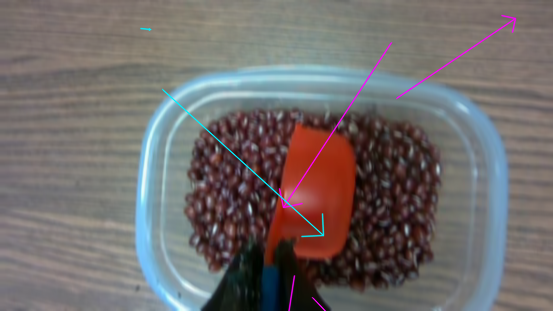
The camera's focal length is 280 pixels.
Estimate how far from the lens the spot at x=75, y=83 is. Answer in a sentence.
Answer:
The z-distance from the camera to the spot at x=75, y=83 is 21.0 centimeters.
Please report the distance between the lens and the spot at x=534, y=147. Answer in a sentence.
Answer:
From the look of it, the spot at x=534, y=147 is 18.1 centimeters from the camera.
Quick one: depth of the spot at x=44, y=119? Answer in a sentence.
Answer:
Seen from the camera, the spot at x=44, y=119 lies at a depth of 21.2 centimeters.
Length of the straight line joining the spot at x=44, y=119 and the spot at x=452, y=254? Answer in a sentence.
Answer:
distance from the spot at x=44, y=119 to the spot at x=452, y=254 is roughly 30.9 centimeters
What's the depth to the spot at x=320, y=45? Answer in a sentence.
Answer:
The distance from the camera to the spot at x=320, y=45 is 19.5 centimeters.
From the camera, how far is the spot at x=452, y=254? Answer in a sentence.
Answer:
The distance from the camera to the spot at x=452, y=254 is 18.4 centimeters.
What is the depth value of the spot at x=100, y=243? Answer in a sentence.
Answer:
The image puts the spot at x=100, y=243 at a depth of 20.6 centimeters.
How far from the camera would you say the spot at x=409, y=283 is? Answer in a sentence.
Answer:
The distance between the lens and the spot at x=409, y=283 is 18.6 centimeters.
